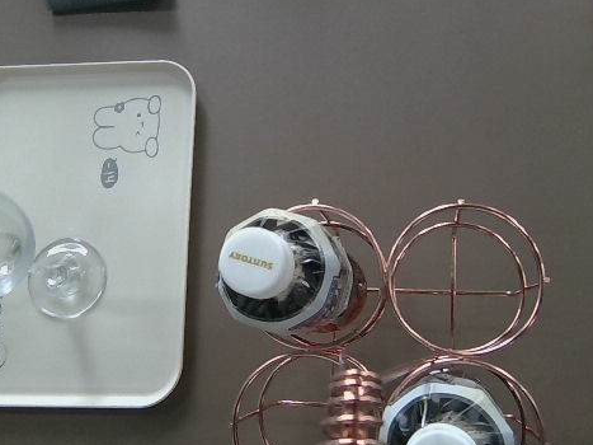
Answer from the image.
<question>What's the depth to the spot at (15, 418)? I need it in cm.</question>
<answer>Somewhere near 49.6 cm.</answer>
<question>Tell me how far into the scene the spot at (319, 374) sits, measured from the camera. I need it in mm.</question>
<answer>I'd estimate 486 mm.</answer>
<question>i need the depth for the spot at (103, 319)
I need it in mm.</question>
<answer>Close to 509 mm.</answer>
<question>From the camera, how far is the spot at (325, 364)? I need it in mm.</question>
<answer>The camera is 487 mm from the spot at (325, 364).</answer>
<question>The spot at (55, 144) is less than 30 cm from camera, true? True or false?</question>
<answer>False.</answer>
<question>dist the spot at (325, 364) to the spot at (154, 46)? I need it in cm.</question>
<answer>Roughly 33.7 cm in a straight line.</answer>
